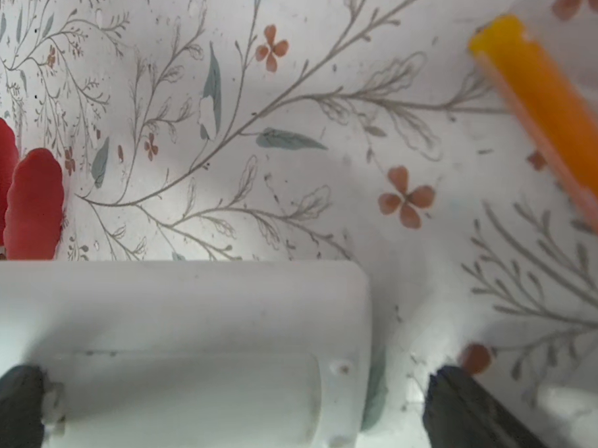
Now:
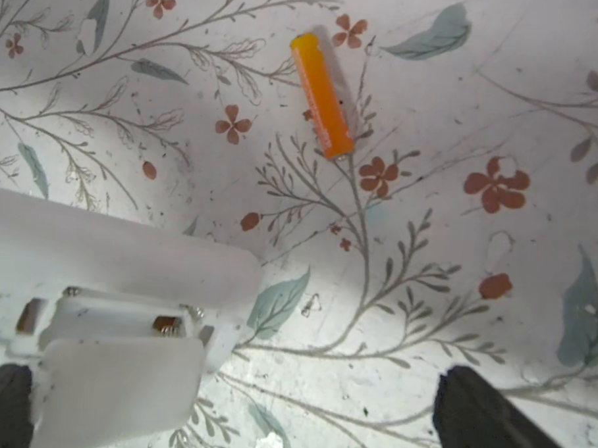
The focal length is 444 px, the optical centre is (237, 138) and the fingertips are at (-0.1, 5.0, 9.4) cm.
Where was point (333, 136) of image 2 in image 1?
out of view
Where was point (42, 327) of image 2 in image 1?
out of view
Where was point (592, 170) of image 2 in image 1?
out of view
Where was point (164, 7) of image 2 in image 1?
[276, 55]
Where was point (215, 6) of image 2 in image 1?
[337, 29]
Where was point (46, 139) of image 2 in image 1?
[193, 246]
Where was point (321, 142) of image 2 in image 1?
[584, 211]
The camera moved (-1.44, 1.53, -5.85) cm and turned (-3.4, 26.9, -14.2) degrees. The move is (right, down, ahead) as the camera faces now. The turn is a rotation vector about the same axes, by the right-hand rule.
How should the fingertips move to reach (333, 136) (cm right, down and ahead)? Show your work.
Same point in image 1: out of view, so can't triangulate
Depth ≈ 15.1 cm
Right of the camera = (x - centre x) * depth / focal length = (333 - 237) * 15.1 / 444 = 3.3 cm
Down from the camera = (y - centre y) * depth / focal length = (136 - 138) * 15.1 / 444 = -0.1 cm
From the fingertips = (right, down, depth) - fingertips = (3.3, -0.1, 15.1) - (-0.1, 5.0, 9.4) = (3.4, -5.1, 5.7) cm
Is that point where the fingertips would close? no
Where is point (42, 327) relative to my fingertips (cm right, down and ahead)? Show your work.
Same point in image 1: out of view, so can't triangulate
Depth ≈ 11.9 cm
Right of the camera ≈ -5.2 cm
Down from the camera ≈ 4.8 cm
From the fingertips = (right, down, depth) - fingertips = (-5.2, 4.8, 11.9) - (-0.1, 5.0, 9.4) = (-5.1, -0.2, 2.5) cm
Is that point where the fingertips would close? no
